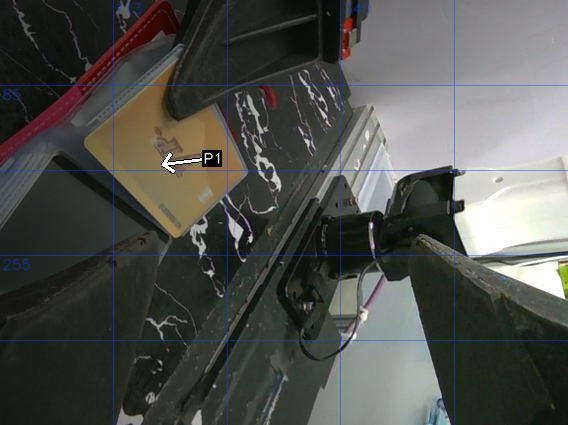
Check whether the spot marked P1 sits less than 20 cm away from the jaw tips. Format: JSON {"value": true}
